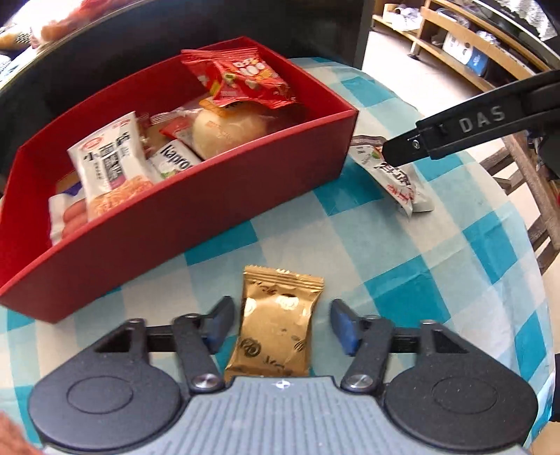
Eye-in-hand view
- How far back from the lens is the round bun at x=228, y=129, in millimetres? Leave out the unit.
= 162
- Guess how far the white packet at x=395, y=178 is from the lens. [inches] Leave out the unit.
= 7.4
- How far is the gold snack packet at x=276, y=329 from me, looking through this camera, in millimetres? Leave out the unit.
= 136
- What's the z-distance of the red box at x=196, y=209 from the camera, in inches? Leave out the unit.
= 5.8
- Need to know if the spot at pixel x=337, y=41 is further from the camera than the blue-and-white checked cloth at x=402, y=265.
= Yes
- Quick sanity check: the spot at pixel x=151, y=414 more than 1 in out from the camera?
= Yes
